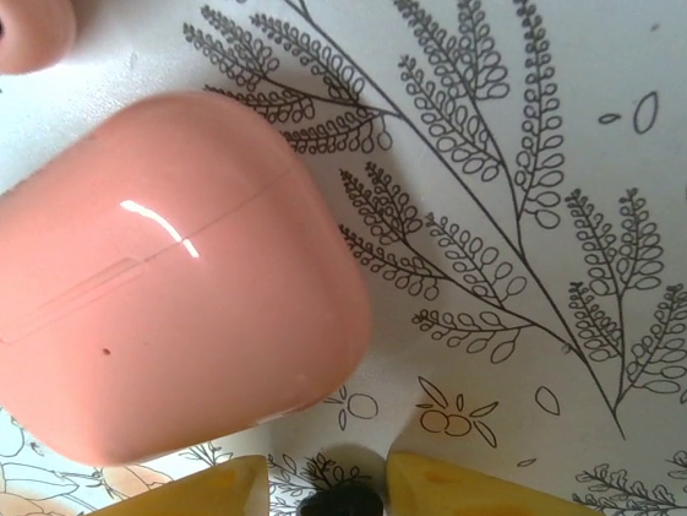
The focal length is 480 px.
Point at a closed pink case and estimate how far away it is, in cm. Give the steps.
Pixel: (150, 282)
Opposite edges: (53, 160), (246, 427)
Apparent size = sqrt((246 - 53)^2 + (427 - 160)^2) = 329 px
True size: about 4.1 cm
Distance = focal length * true size / apparent size = 480 * 4.1 / 329 = 6.0 cm
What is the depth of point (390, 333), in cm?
7.7
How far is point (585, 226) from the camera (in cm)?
6.3
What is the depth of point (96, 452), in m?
0.072
